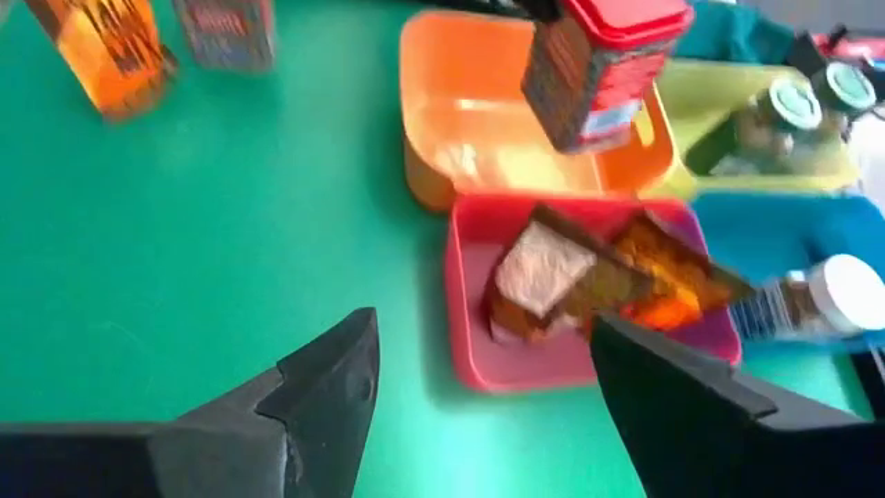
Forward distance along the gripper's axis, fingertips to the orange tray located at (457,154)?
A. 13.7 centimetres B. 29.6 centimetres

B. 29.6 centimetres

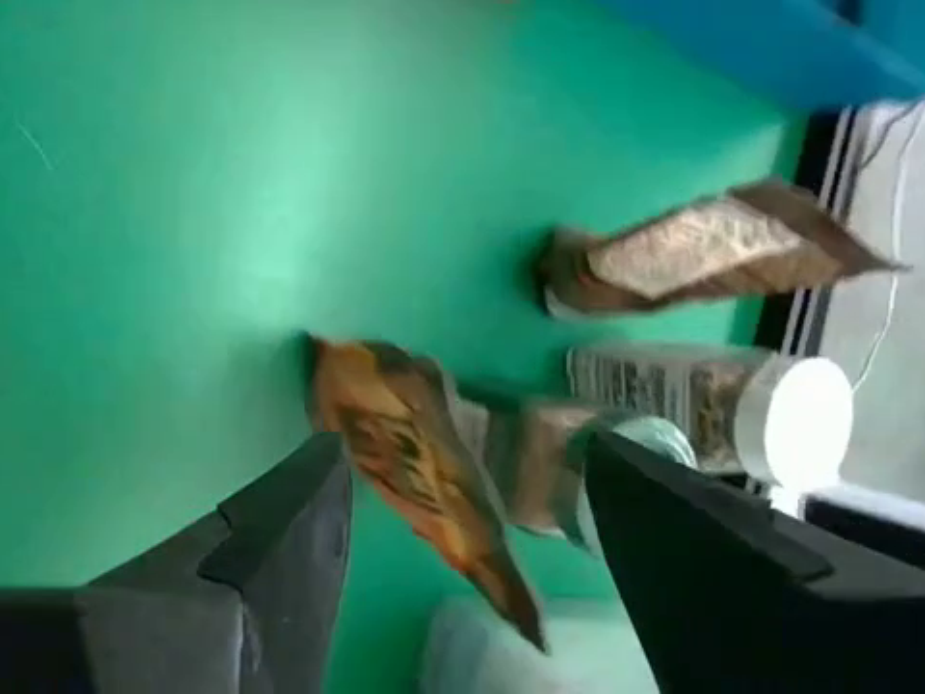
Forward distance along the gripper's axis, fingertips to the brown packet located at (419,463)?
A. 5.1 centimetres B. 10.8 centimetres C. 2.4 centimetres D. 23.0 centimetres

A. 5.1 centimetres

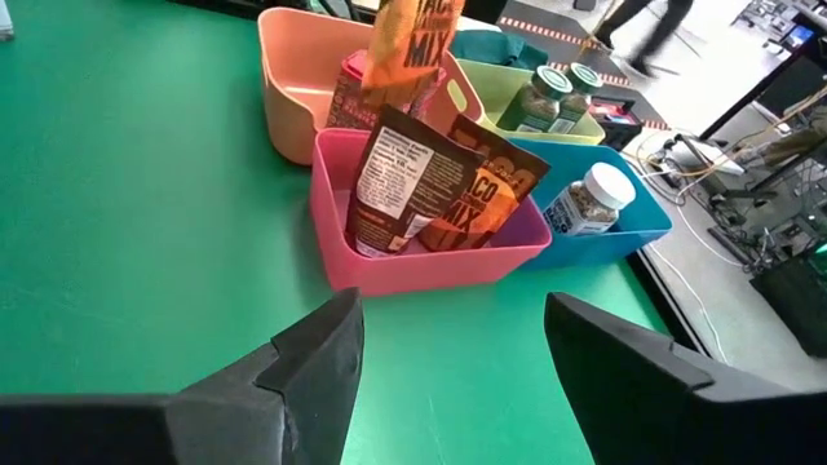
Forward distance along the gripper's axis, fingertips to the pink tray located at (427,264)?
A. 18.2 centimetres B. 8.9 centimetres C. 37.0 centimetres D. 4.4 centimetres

A. 18.2 centimetres

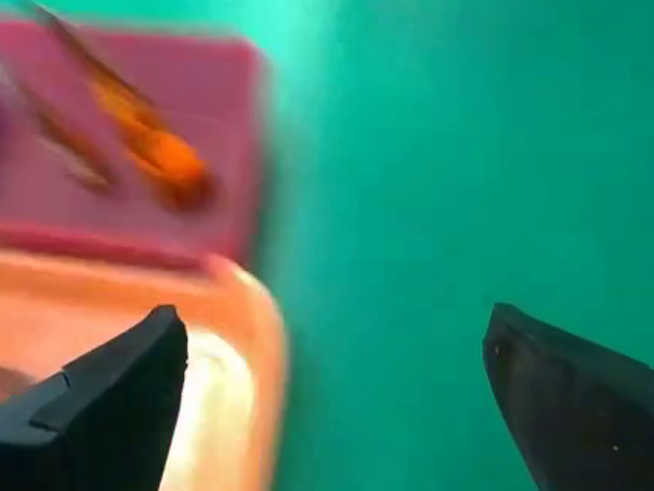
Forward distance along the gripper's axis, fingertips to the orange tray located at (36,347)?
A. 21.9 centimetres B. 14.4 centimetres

B. 14.4 centimetres

